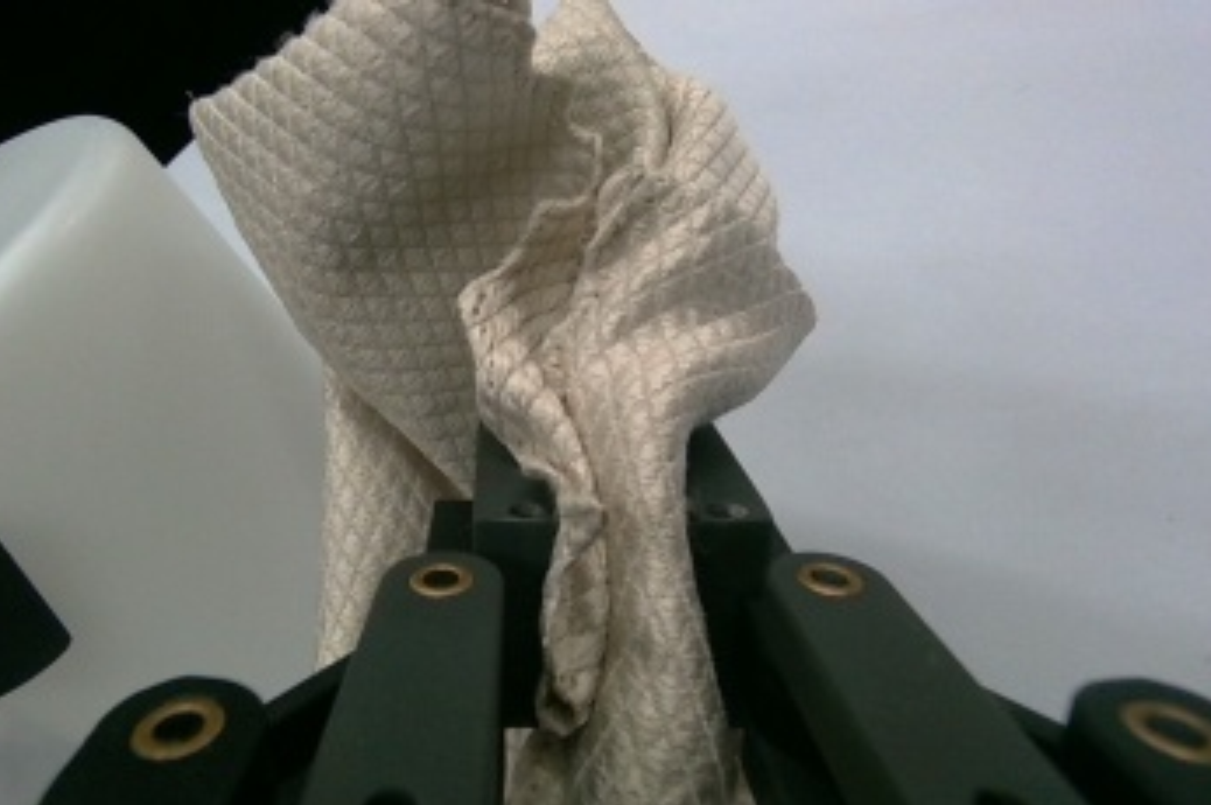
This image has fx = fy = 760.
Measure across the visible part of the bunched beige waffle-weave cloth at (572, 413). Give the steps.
Physical size ≈ 6.6 cm
Edges: (332, 473), (784, 362)
Size in pixels = √((784 − 332)² + (473 − 362)²) = 465 px
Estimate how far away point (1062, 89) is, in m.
0.203
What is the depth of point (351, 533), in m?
0.111
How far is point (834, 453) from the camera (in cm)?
16.8
